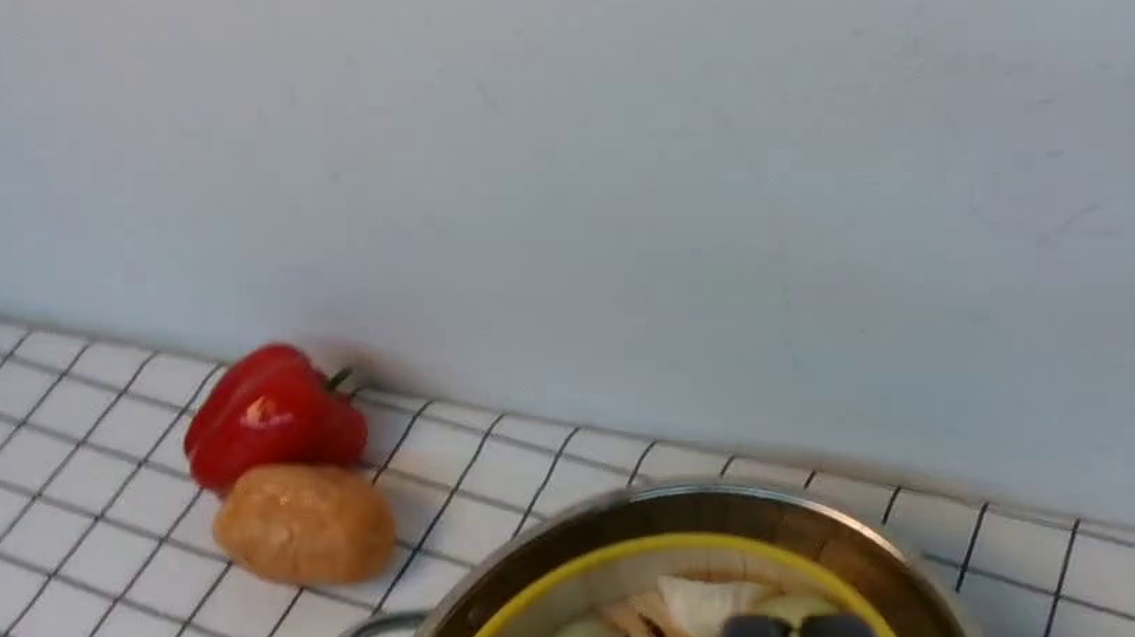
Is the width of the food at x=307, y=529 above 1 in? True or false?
true
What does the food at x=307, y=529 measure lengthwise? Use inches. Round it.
4 in or so.
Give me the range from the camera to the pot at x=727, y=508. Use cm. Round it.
Depth: 61 cm.
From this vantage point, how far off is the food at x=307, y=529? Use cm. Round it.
Somewhere near 65 cm.
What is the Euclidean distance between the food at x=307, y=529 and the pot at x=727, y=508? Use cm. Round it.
It comes to 22 cm.
